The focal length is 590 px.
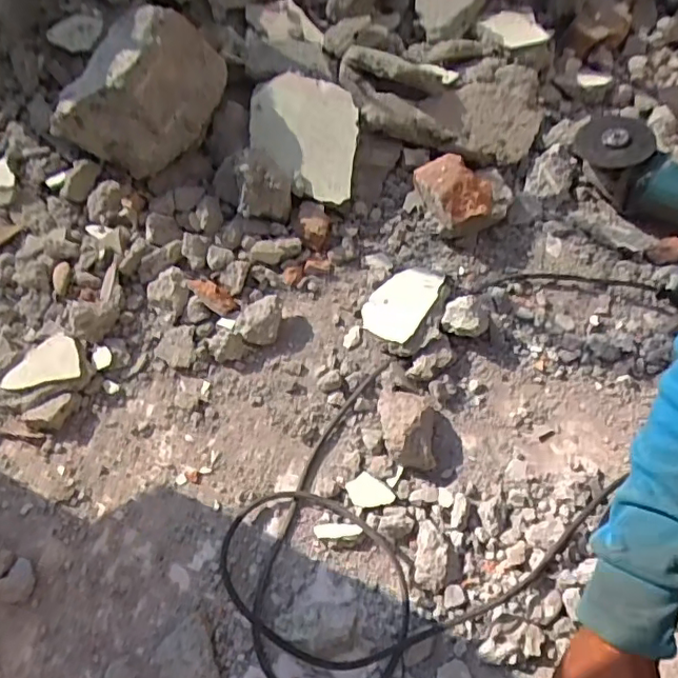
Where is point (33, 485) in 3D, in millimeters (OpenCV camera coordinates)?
(-315, 151, 606)

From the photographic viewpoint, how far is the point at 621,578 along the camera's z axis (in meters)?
0.41

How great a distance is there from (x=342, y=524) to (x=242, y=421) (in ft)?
0.50

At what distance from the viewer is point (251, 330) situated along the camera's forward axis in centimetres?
65.1

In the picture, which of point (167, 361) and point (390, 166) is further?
point (390, 166)

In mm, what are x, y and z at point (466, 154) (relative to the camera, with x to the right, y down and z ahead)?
(161, -232, 738)

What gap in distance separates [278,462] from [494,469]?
22.1 cm

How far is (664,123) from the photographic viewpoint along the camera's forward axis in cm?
78.3

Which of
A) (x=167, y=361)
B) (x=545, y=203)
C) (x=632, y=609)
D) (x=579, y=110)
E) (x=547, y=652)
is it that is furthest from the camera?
(x=579, y=110)

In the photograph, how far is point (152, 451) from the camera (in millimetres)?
619

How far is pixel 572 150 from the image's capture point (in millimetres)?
742

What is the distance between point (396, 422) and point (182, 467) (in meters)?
0.23

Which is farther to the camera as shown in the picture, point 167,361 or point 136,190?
point 136,190

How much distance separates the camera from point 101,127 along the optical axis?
0.67m

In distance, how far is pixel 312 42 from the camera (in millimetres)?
778

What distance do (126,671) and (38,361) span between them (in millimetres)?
317

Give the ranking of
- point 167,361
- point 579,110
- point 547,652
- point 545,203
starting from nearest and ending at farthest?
point 547,652 → point 167,361 → point 545,203 → point 579,110

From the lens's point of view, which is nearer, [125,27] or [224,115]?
[125,27]

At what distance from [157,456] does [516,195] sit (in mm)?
516

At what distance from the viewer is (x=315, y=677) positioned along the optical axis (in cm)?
51.9

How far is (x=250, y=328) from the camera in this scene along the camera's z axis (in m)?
0.65

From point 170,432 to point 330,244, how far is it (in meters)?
0.29

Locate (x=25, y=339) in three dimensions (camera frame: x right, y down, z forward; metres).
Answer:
(-0.359, 0.001, 0.675)
